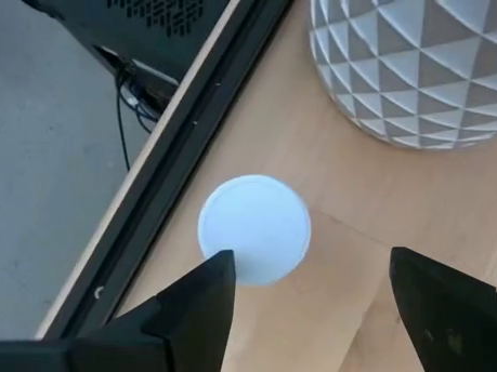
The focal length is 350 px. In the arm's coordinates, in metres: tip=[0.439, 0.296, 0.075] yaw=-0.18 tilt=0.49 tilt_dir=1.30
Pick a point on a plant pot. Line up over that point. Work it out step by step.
Plant pot: pixel (470, 65)
Going straight down, the gripper lands at: (308, 259)
Error right in the picture ≈ 0.045 m
Error up in the picture ≈ 0.056 m
Picture right, in the arm's axes = (cos(yaw), sin(yaw)) = (cos(-0.18), sin(-0.18)) = (0.984, -0.179)
Picture up, in the arm's axes = (-sin(yaw), cos(yaw)) = (0.179, 0.984)
Move = error right × picture right + error up × picture up = 0.045 × (0.984, -0.179) + 0.056 × (0.179, 0.984) = (0.054, 0.047) m
Target = tip + move = (0.439, 0.296) + (0.054, 0.047) = (0.493, 0.343) m
Distance to move = √(0.054² + 0.047²) = 0.072 m
Lined up to begin with (within 0.02 m)? 0.072 ≥ 0.02, so no
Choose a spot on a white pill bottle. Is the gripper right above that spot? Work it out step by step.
White pill bottle: pixel (254, 229)
Going straight down, the gripper lands at: (308, 259)
Error right in the picture ≈ -0.018 m
Error up in the picture ≈ 0.010 m
Picture right, in the arm's axes = (cos(yaw), sin(yaw)) = (cos(-0.18), sin(-0.18)) = (0.984, -0.179)
Picture up, in the arm's axes = (-sin(yaw), cos(yaw)) = (0.179, 0.984)
Move = error right × picture right + error up × picture up = -0.018 × (0.984, -0.179) + 0.010 × (0.179, 0.984) = (-0.016, 0.013) m
Target = tip + move = (0.439, 0.296) + (-0.016, 0.013) = (0.423, 0.309) m
Distance to move = √((-0.016)² + 0.013²) = 0.021 m
Lined up (within 0.02 m)? 0.021 ≥ 0.02, so no
